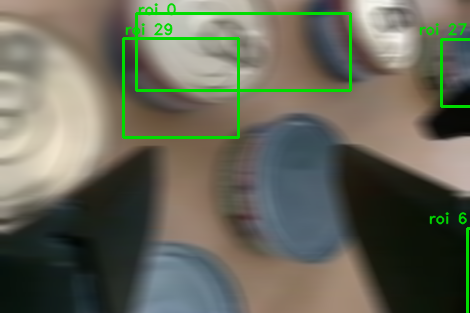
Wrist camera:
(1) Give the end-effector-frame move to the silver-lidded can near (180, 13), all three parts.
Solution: left: 2.1 cm, up: 2.4 cm and forward: 11.2 cm
